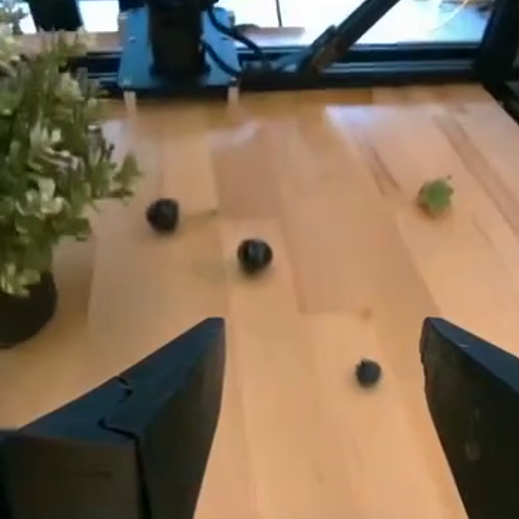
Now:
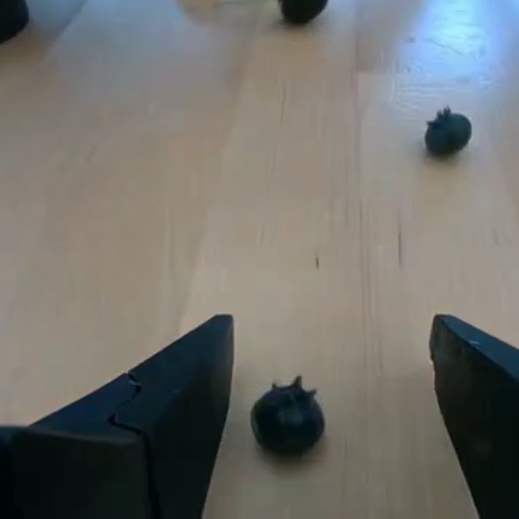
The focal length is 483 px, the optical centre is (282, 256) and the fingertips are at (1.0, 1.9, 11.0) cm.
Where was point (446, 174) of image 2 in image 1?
[371, 398]
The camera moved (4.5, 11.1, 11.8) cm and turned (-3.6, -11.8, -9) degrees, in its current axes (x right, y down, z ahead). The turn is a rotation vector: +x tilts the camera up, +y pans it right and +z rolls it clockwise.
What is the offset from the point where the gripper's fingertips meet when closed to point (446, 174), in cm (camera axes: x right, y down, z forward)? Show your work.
Match in image 1: (371, 398)
Lens distortion: small
With the camera's turn undone = (371, 398) rotated by (3.6, 11.8, 9) degrees = (454, 393)
Parallax in y = 393 − 174 = 219 px
Pixels from centre = 393 − 256 = 137 px
Depth = (focal length × move down − pixels from centre × move ahead) ÷ parallax = (483 × 11.1 − 137 × 11.8) ÷ 219 = (5361.3 − 1616.6) ÷ 219 = 3744.7 ÷ 219 = 17.1 cm
Right of the camera = (x − centre x) × depth ÷ focal length = (446 − 282) × 17.1 ÷ 483 = 5.8 cm
Down from the camera = (y − centre y) × depth ÷ focal length = (174 − 256) × 17.1 ÷ 483 = -2.9 cm
Offset = (right, down, depth) − fingertips = (5.8, -2.9, 17.1) − (1.0, 1.9, 11.0) = (4.8, -4.8, 6.1) cm
Between the fingers? no
